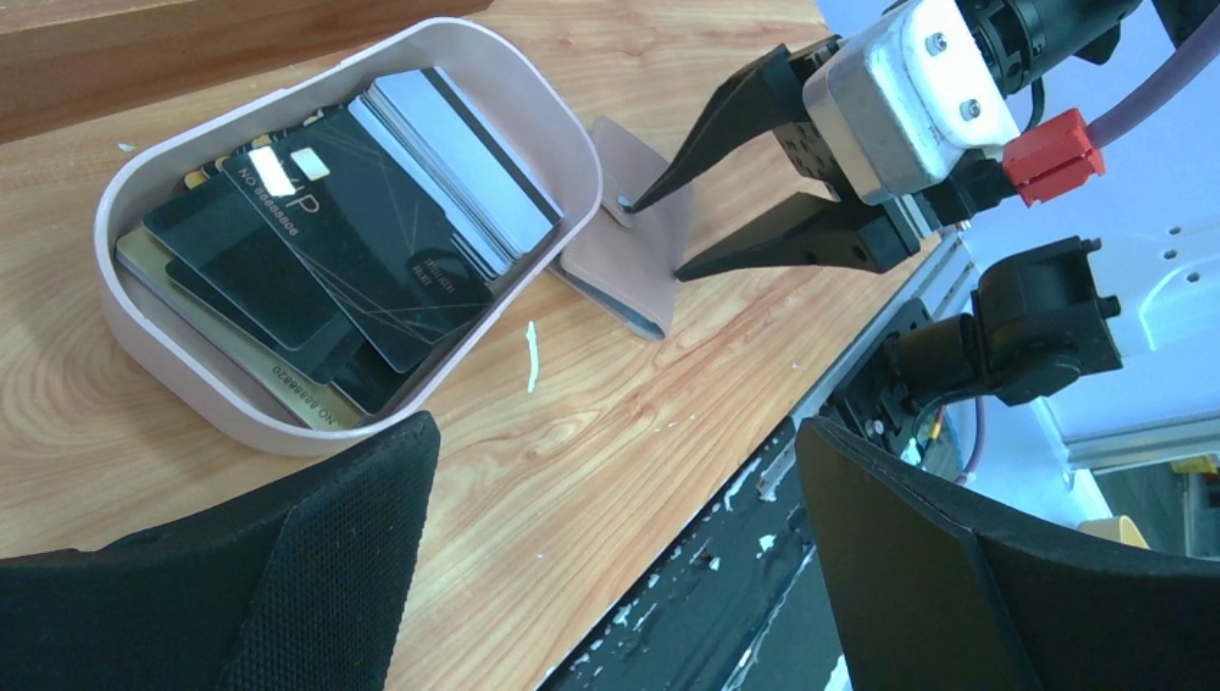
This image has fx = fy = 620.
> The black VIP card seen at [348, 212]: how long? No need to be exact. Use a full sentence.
Physically, the black VIP card seen at [348, 212] is about 8 cm in length.
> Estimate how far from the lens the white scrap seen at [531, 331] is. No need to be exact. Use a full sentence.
By my estimate, the white scrap seen at [531, 331] is 28 cm from the camera.
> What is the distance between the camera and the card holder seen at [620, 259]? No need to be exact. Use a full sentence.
The z-distance from the camera to the card holder seen at [620, 259] is 31 cm.
